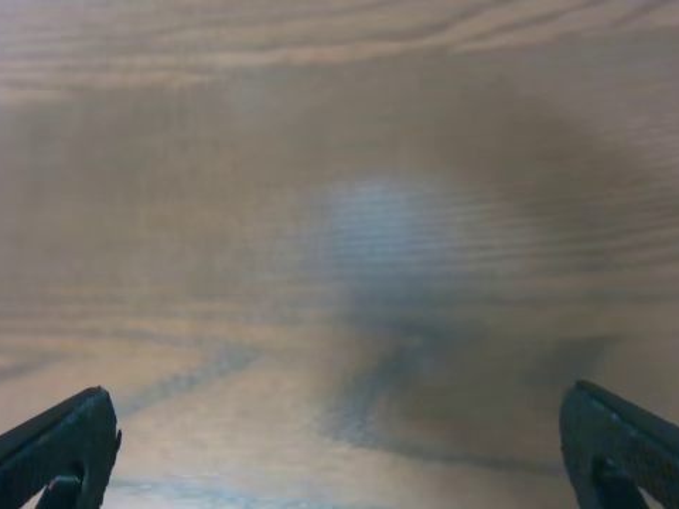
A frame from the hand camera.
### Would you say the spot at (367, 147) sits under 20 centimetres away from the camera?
no

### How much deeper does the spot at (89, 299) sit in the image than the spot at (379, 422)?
4.2 centimetres

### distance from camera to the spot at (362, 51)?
28.8 centimetres

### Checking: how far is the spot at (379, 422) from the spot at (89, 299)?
16.4 centimetres

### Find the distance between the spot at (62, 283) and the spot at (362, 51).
22.4 centimetres

